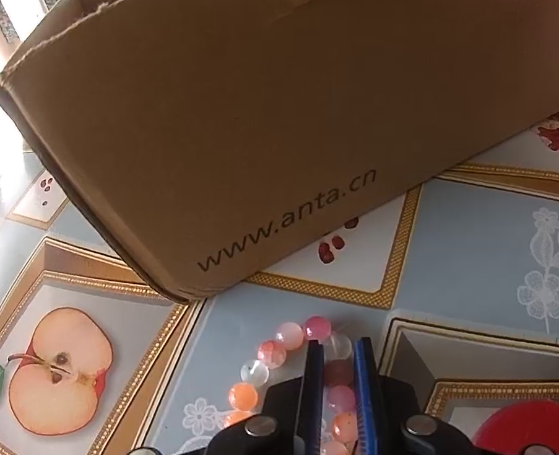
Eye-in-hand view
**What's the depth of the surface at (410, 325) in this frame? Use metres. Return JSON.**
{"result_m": 0.123}

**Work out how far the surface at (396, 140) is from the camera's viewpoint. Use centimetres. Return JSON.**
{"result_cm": 13.3}

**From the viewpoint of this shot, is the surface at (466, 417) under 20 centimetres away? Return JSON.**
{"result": true}

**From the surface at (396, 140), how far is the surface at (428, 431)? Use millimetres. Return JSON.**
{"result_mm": 102}

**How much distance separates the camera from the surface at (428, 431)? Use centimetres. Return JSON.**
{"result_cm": 6.4}

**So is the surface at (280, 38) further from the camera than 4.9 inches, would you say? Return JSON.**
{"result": false}

